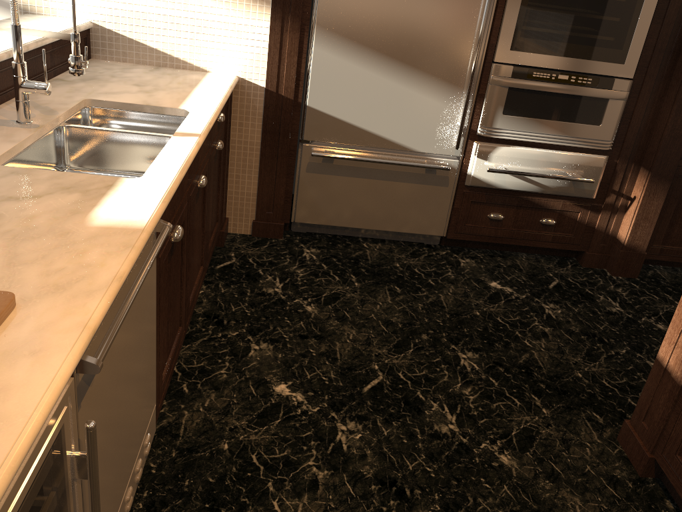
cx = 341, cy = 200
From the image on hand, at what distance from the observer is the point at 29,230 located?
1.33 meters

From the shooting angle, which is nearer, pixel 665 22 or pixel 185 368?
pixel 185 368

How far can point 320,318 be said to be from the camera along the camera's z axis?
2.73 meters

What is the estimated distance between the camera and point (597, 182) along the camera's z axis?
3.33m

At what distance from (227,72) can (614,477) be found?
244cm

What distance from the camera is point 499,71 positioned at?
305 centimetres

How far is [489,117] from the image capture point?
124 inches

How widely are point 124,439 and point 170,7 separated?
2.11 metres

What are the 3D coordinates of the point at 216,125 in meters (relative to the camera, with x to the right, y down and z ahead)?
(-0.56, -0.34, 2.64)

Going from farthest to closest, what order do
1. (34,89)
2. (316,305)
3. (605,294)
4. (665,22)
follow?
(605,294) > (665,22) > (316,305) > (34,89)

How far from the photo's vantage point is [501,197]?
3.36 metres

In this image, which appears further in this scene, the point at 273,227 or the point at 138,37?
the point at 273,227

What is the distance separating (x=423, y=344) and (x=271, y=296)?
759 mm

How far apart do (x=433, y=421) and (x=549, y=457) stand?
1.39 ft

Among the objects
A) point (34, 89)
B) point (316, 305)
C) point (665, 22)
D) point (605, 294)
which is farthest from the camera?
point (605, 294)

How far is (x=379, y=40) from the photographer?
299 centimetres

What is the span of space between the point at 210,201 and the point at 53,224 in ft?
4.28

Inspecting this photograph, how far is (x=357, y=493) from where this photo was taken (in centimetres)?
187

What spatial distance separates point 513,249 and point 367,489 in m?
2.08

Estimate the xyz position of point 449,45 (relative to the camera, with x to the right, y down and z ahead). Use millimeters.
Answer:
(554, -795, 3010)

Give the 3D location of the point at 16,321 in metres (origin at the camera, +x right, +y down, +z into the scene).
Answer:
(-0.57, 0.21, 1.03)

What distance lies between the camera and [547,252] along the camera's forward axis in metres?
3.63
